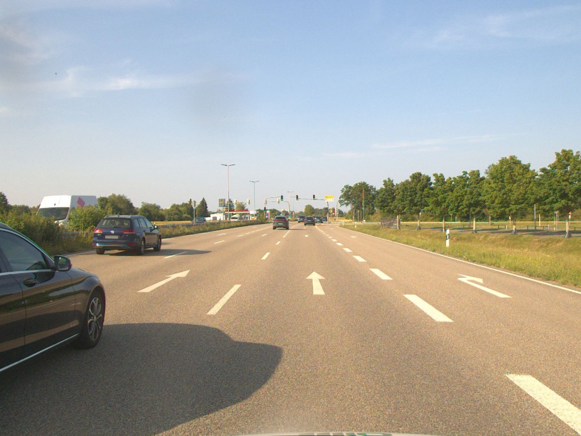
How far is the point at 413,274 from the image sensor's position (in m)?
15.7

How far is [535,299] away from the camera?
11100mm

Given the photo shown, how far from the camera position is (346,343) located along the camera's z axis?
708cm

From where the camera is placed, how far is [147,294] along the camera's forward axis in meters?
11.3

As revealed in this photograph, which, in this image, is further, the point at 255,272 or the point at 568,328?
the point at 255,272

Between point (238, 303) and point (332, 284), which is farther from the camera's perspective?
point (332, 284)

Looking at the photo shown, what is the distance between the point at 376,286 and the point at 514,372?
7.19 meters

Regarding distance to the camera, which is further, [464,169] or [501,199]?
[464,169]

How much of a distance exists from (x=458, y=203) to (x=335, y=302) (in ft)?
216

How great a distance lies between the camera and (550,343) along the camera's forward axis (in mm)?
7158

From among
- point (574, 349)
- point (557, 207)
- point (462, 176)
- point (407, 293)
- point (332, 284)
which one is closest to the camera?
point (574, 349)

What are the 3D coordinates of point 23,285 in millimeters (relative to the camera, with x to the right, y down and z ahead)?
(-2316, 562, 5200)

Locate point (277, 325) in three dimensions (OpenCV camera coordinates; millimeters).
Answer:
(-185, 1440, 8283)

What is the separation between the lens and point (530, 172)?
61.4 meters

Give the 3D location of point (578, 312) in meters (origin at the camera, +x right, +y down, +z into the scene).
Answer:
(4.77, 1.49, 9.53)

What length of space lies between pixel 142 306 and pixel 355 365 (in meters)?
4.93

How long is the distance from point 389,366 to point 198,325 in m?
3.26

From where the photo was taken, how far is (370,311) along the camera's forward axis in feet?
30.7

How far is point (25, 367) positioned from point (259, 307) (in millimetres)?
4939

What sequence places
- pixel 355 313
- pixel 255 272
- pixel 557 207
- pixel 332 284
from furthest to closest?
pixel 557 207
pixel 255 272
pixel 332 284
pixel 355 313

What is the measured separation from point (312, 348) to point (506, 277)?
9.97 m

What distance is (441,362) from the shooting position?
6.22 m

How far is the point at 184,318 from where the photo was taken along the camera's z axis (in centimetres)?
879
